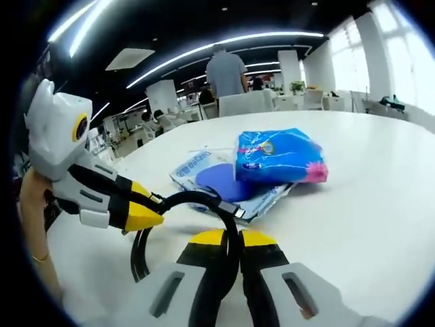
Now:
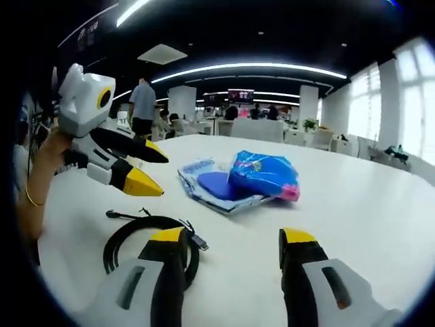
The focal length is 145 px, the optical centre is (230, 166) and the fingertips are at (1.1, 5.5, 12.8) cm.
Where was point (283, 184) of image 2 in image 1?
[307, 164]
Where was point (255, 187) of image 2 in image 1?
[274, 178]
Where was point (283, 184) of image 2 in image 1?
[306, 164]
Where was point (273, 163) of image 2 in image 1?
[286, 139]
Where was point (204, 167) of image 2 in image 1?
[200, 162]
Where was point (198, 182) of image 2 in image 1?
[198, 185]
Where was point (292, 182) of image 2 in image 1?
[316, 159]
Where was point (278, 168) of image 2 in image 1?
[294, 145]
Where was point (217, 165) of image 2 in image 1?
[215, 156]
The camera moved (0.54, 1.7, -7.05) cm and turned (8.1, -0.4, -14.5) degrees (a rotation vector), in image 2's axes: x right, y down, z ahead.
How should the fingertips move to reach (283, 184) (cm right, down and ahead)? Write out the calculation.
In image 1: (307, 164)
Lens distortion: too large to triangulate
Estimated depth ≈ 24.4 cm
Right of the camera ≈ 9.5 cm
Down from the camera ≈ 3.2 cm
Offset = (right, down, depth) - fingertips = (9.5, 3.2, 24.4) - (1.1, 5.5, 12.8) = (8.4, -2.3, 11.6) cm
Between the fingers? no
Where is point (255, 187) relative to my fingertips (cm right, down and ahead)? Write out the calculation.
In image 1: (274, 178)
Lens distortion: small
Corrected for the turn = (274, 178) rotated by (-8.1, 0.4, 14.5) degrees = (269, 210)
Shift in y = 210 - 187 = 23 px
Pixels from centre = 210 - 166 = 44 px
Depth = (focal length × move down - pixels from centre × move ahead) / shift = (145 × 1.7 - 44 × (-7.05)) / 23 = (246.5 - (-310.2)) / 23 = 556.7 / 23 = 24.2 cm
Right of the camera ≈ 4.3 cm
Down from the camera ≈ 3.6 cm
Offset = (right, down, depth) - fingertips = (4.3, 3.6, 24.2) - (1.1, 5.5, 12.8) = (3.2, -1.9, 11.4) cm
Between the fingers? no
